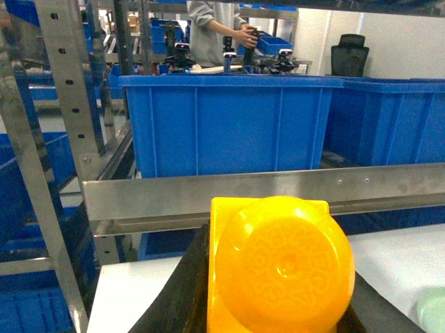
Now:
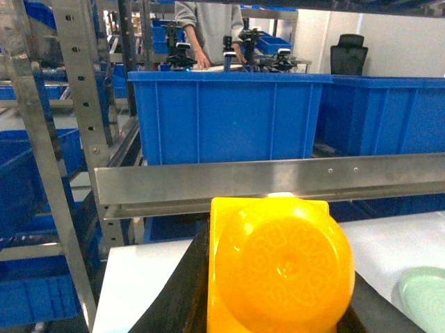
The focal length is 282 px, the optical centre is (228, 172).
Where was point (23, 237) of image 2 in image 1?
[11, 251]
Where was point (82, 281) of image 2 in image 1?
[73, 296]
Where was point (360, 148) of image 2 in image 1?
[371, 157]
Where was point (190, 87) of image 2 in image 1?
[188, 92]
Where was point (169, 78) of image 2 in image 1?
[164, 82]
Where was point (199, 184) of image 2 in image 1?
[198, 197]
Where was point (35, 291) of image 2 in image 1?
[25, 305]
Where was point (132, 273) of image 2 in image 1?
[125, 295]
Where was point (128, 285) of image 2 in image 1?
[121, 309]
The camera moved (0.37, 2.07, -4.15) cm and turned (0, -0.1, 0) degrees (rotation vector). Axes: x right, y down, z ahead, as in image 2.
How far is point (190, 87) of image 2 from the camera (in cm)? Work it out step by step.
In image 1: (188, 92)
Lens distortion: small
With the camera's turn undone = (188, 92) rotated by (0, 0.1, 0) degrees = (189, 92)
Disparity in y = 92 - 87 = 5 px, too small to triangulate
Depth by eye ~ 44.8 cm
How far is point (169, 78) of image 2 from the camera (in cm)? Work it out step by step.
In image 1: (164, 82)
Lens distortion: small
With the camera's turn undone = (164, 82) rotated by (0, 0.1, 0) degrees = (165, 82)
Disparity in x = 165 - 169 = -4 px, too small to triangulate
Depth by eye ~ 43.7 cm
